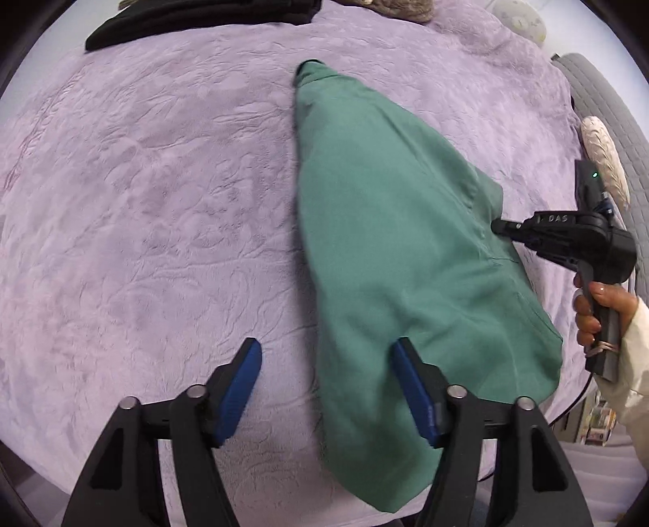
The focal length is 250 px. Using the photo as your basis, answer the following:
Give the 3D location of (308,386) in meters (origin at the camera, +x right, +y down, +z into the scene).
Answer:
(-0.013, 0.077, 0.164)

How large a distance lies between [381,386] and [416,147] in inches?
7.30

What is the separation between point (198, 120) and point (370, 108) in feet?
0.526

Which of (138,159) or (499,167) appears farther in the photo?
(499,167)

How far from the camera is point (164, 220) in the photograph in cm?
16.1

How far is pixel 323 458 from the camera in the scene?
0.492 ft

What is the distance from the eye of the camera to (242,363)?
0.319ft

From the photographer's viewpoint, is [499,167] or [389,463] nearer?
[389,463]

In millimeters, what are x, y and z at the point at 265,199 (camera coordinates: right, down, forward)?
(-48, -61, 187)

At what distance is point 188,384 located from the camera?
0.141 meters

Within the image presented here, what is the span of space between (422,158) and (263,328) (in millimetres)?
187

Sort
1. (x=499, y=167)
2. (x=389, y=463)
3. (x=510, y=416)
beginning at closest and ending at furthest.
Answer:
(x=510, y=416) → (x=389, y=463) → (x=499, y=167)

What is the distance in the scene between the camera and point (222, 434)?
0.062 meters

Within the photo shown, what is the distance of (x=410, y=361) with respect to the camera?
0.325ft

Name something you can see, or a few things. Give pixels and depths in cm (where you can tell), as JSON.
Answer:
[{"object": "cream ribbed cushion", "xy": [604, 158]}, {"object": "black garment", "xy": [194, 18]}, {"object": "green twill garment", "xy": [398, 251], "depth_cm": 14.3}, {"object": "lilac plush bedspread", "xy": [162, 211], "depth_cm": 16.2}]

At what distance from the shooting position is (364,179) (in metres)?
0.149

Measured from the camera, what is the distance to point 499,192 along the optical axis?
0.806 ft

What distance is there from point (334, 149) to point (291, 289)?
10.2cm
